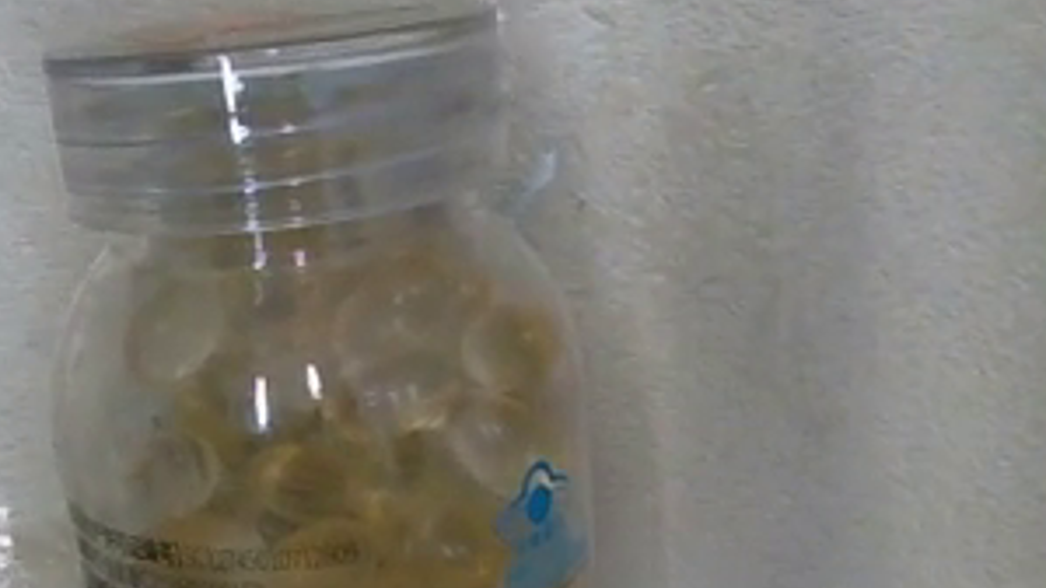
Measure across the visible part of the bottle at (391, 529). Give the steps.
True span ≈ 4.6 cm
Edge pixels: (86, 574), (584, 501)
Apparent span = √((584 - 86)² + (574 - 501)²) = 503 px
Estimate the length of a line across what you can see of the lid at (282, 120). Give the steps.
True span ≈ 1.4 cm
Edge pixels: (270, 33), (298, 223)
Apparent span = √((298 - 270)² + (223 - 33)²) = 192 px
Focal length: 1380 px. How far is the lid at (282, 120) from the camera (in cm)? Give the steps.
Distance = focal length · true span / apparent span = 1380 · 1.4 / 192 = 10.1 cm
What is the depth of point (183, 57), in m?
0.105
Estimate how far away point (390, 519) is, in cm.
11.3
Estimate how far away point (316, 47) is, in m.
0.105
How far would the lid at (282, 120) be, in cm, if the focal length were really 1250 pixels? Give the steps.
Distance = focal length · true span / apparent span = 1250 · 1.4 / 192 = 9.1 cm
